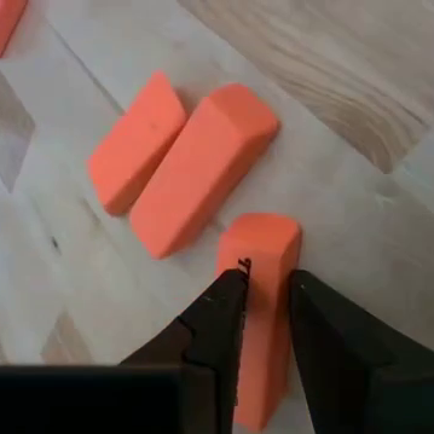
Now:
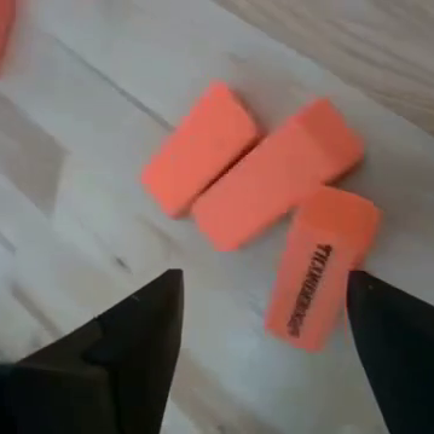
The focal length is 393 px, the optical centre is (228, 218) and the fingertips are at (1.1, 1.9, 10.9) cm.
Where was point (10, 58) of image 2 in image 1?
[15, 41]
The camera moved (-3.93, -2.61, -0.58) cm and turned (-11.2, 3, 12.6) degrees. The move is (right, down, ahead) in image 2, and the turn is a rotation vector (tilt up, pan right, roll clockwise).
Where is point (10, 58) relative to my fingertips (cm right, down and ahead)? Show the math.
Match in image 1: (15, 41)
Lens distortion: small
With the camera's turn undone = (15, 41) rotated by (11.2, -3, -12.6) degrees = (-85, -6)
Shift in x = -85 - 10 = -95 px
Pixels from centre = -85 - 228 = -313 px
Depth = (focal length * move right - pixels from centre * move ahead) / shift = (393 * (-3.93) - (-313) * (-0.58)) / (-95) = (-1544.49 - 181.54) / (-95) = -1726.03 / (-95) = 18.2 cm
Right of the camera: about -10.3 cm
Down from the camera: about -7.4 cm
Offset = (right, down, depth) - fingertips = (-10.3, -7.4, 18.2) - (1.1, 1.9, 10.9) = (-11.4, -9.3, 7.3) cm
Between the fingers? no
